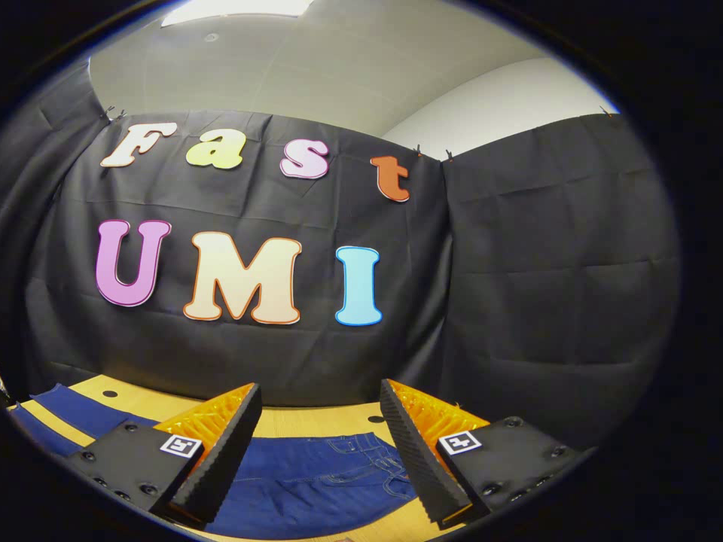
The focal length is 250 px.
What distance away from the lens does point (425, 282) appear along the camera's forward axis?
46.8cm

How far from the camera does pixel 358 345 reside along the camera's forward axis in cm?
36.5

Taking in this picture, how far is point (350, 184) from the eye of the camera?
39.9 centimetres

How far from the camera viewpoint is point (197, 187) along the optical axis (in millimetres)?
271

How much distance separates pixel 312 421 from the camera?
286mm

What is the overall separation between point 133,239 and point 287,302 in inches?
9.64

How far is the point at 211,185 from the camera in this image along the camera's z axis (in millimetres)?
282

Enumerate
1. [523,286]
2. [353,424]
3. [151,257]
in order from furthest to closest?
1. [523,286]
2. [353,424]
3. [151,257]

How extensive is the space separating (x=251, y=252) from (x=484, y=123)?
30.48 inches

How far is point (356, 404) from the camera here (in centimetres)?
36.7

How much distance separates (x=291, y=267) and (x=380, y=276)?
0.505 ft

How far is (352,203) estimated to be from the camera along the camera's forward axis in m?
0.395

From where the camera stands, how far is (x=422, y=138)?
745 mm

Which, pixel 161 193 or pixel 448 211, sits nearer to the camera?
pixel 161 193

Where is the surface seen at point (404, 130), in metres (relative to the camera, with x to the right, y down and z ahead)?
(0.200, -0.646, 0.822)

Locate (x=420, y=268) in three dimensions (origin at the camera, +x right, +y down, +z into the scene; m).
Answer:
(0.116, -0.006, 0.461)

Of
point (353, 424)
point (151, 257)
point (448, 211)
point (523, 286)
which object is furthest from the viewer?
point (448, 211)

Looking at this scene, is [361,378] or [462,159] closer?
[361,378]

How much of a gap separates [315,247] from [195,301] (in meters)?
0.191

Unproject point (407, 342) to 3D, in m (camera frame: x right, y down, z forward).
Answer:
(0.092, 0.153, 0.436)

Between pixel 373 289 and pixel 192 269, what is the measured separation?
0.905 ft

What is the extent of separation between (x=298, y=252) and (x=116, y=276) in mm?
270

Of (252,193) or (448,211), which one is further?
(448,211)
